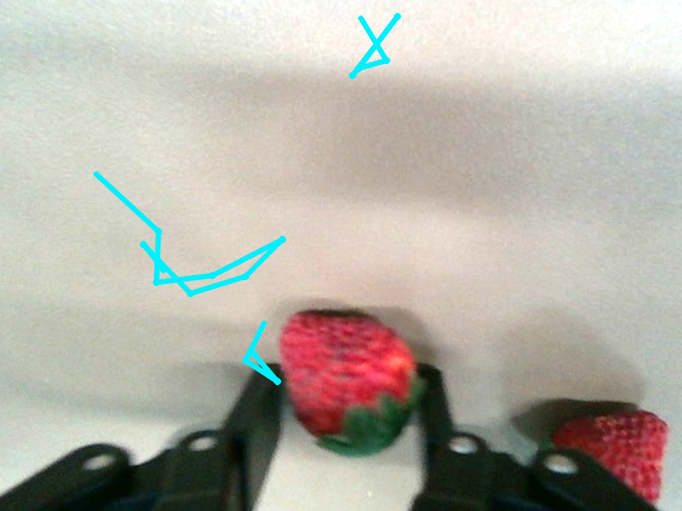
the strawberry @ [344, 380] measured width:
3.3 centimetres.
